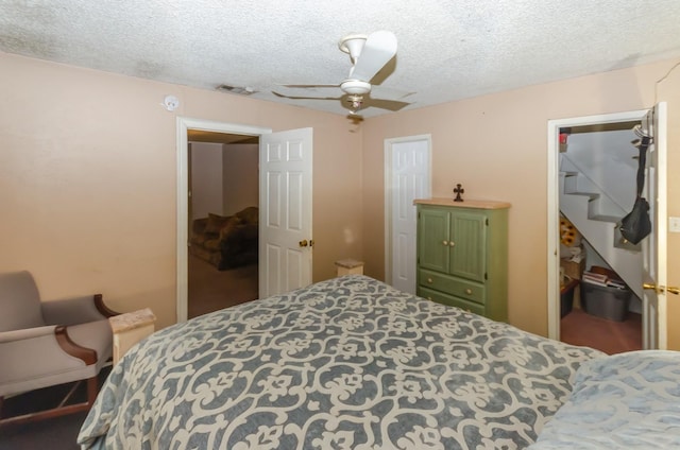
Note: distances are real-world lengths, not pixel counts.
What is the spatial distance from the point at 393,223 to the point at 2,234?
3.53m

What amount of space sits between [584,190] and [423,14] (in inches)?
151

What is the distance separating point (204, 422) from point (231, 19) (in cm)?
186

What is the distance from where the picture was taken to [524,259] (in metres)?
3.06

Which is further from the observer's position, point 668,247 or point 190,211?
point 190,211

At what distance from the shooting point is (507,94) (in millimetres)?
3076

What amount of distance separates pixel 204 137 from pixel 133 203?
4.00 m

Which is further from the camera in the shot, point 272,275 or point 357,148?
point 357,148

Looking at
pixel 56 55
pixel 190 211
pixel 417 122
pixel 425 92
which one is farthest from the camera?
pixel 190 211

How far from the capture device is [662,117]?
1889 millimetres

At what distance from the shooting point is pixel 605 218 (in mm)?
3877

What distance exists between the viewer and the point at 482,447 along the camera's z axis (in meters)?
0.94

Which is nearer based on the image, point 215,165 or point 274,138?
point 274,138

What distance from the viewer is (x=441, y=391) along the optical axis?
119cm

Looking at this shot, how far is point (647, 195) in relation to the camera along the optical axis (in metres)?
2.20

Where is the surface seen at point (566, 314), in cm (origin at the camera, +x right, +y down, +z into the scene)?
(265, 105, 390)

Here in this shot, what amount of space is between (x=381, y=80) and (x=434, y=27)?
867mm

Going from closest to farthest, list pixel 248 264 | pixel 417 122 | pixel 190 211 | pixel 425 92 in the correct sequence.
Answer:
pixel 425 92 → pixel 417 122 → pixel 248 264 → pixel 190 211

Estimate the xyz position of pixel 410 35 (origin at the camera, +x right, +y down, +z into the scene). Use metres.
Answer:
(0.41, -1.09, 1.93)

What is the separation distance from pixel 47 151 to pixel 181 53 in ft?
4.05

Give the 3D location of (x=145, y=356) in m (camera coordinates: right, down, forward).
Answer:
(-0.85, 0.57, 1.46)

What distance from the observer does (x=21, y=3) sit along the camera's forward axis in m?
1.63

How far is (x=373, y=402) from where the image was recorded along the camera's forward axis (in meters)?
1.13
